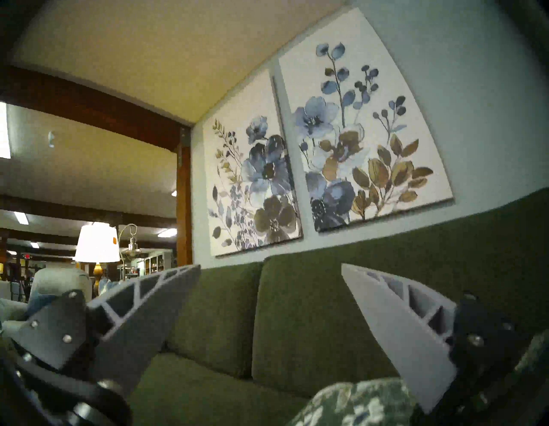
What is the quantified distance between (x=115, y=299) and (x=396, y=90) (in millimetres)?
1172

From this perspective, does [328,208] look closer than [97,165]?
Yes

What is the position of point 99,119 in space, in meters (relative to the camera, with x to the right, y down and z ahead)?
(-1.447, -0.779, 1.511)

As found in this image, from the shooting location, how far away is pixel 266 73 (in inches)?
55.93

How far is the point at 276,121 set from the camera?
1304mm

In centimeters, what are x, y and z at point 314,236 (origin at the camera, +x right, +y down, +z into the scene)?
(22.7, 13.4, 108.4)

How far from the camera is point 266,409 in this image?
18.24 inches

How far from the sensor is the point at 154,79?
1.528 metres

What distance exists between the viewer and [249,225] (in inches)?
53.66

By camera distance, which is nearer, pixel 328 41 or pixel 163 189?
pixel 328 41

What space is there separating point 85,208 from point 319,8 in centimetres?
490.4

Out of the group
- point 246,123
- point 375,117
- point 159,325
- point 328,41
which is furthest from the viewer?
point 246,123

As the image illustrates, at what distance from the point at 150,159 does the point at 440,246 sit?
298.2 cm

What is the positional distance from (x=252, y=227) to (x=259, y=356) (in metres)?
0.801

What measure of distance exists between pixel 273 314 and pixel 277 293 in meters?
0.068

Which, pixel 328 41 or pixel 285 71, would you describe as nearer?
pixel 328 41

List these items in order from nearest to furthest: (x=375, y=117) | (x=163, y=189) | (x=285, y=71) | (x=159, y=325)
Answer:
(x=159, y=325) → (x=375, y=117) → (x=285, y=71) → (x=163, y=189)

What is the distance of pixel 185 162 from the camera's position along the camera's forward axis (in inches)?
81.10

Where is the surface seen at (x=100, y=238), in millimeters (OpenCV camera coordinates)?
(-1340, 215, 1465)

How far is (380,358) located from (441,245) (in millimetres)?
300

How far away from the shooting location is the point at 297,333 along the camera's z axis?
576 millimetres

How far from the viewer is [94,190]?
3.073 metres

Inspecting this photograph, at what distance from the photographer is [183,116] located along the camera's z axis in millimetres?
1993
